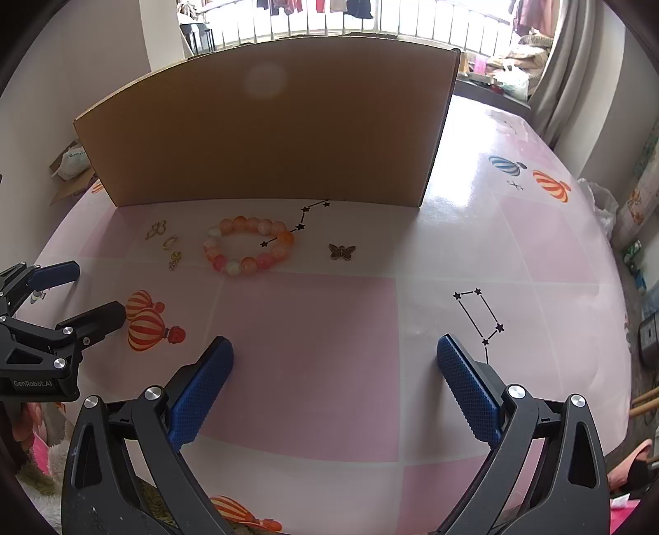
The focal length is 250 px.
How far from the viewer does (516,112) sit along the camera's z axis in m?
0.816

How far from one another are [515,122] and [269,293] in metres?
0.539

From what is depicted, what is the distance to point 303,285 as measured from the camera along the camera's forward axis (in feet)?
0.450

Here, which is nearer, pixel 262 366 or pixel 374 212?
pixel 262 366

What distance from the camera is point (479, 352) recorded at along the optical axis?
11.2cm

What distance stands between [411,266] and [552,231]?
0.527ft

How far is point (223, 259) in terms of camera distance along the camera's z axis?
0.476 feet

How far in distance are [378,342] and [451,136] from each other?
0.270m

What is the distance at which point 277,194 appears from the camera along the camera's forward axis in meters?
0.176

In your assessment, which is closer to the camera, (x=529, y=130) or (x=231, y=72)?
(x=231, y=72)

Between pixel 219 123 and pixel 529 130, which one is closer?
pixel 219 123

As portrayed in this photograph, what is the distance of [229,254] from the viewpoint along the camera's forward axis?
0.149 m

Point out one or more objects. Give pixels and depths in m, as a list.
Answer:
- tall brown cardboard panel (268, 139): 0.138 m
- dark bronze butterfly charm (341, 251): 0.151 m

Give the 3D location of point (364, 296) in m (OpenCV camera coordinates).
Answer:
(0.015, 0.014, 0.133)

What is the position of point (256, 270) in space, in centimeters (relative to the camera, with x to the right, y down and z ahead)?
(-4.6, 0.1, 14.2)

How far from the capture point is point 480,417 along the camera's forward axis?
64mm

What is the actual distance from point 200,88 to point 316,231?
4.70 inches

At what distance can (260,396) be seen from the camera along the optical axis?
0.101m
